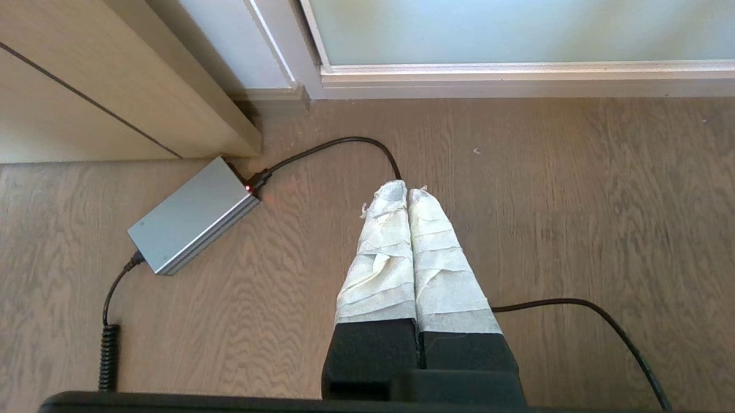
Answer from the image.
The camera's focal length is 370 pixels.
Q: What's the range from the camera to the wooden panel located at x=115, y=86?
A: about 0.480m
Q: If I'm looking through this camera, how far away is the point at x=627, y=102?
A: about 0.713m
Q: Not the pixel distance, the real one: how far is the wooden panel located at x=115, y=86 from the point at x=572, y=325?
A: about 0.775m
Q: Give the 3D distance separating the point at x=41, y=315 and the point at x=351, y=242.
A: about 0.611m
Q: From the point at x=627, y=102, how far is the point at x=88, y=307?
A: about 1.103m
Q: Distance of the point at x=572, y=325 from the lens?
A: about 0.631m
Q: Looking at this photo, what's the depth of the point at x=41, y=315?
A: about 0.713m
